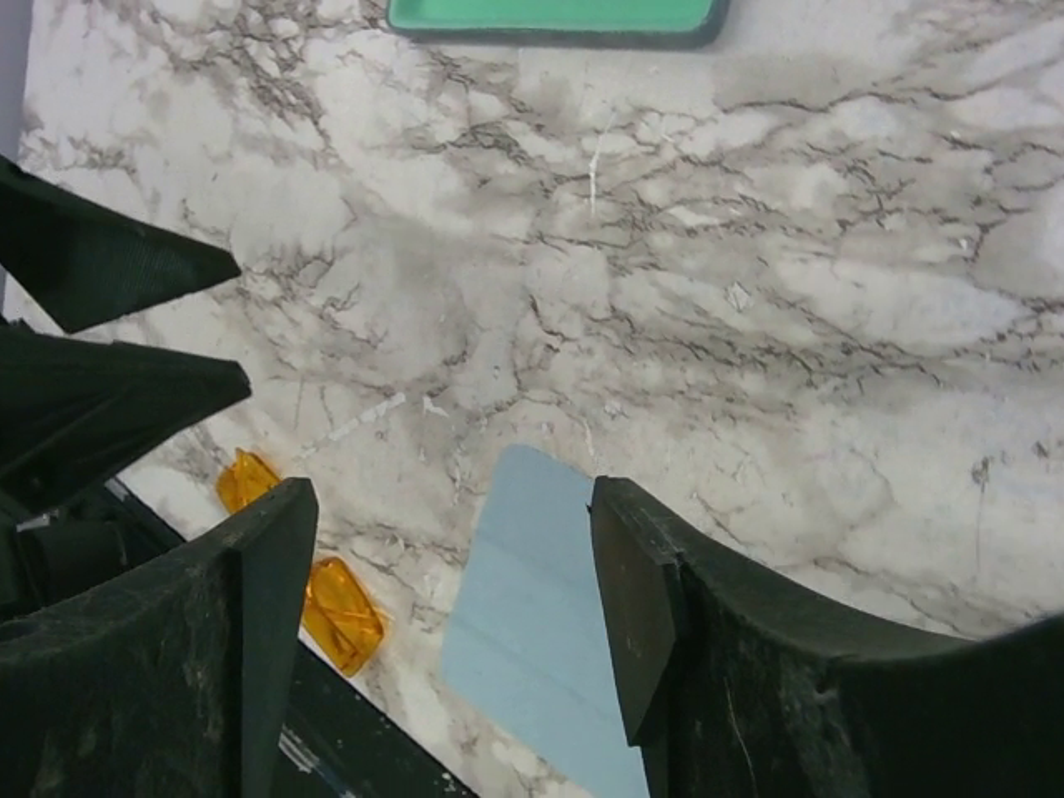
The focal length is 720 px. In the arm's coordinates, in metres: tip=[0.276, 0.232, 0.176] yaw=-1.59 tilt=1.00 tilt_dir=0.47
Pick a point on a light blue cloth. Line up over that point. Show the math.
Light blue cloth: pixel (527, 669)
Going straight down, the gripper lands at: (711, 434)
Error right in the image ≈ -0.088 m
Error up in the image ≈ -0.116 m
Image right, in the arm's axes = (cos(yaw), sin(yaw)) = (cos(-1.59), sin(-1.59)) = (-0.019, -1.000)
Image up, in the arm's axes = (-sin(yaw), cos(yaw)) = (1.000, -0.019)
Move = error right * image right + error up * image up = -0.088 * (-0.019, -1.000) + (-0.116) * (1.000, -0.019) = (-0.114, 0.090) m
New position = tip + move = (0.276, 0.232) + (-0.114, 0.090) = (0.162, 0.322) m
Length of the move = sqrt((-0.114)^2 + 0.090^2) = 0.145 m
Lined up before moving (within 0.02 m)? 0.145 >= 0.02, so no
